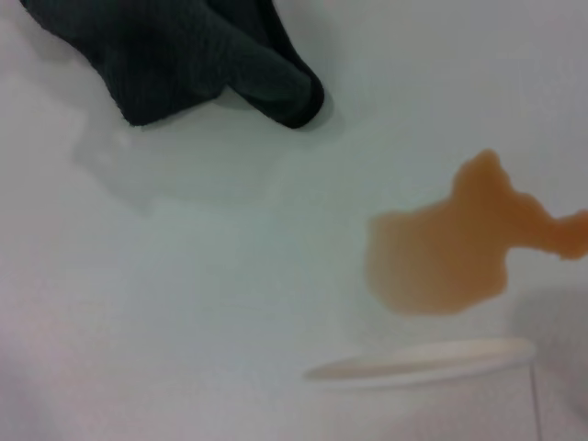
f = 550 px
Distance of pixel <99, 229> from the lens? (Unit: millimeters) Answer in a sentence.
Seen from the camera, pixel <99, 229> lies at a depth of 249 millimeters.
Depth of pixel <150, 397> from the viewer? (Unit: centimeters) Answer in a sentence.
In this image, the depth of pixel <150, 397> is roughly 22.7 centimeters.
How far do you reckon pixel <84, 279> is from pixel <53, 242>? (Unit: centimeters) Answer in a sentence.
A string stretched from pixel <84, 279> to pixel <53, 242> would measure 2.4 centimeters.
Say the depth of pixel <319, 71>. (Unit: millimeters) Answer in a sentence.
From the viewpoint of this photo, pixel <319, 71> is 253 millimeters away.
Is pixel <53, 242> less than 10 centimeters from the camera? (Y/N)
N
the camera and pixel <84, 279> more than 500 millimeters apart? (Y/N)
N
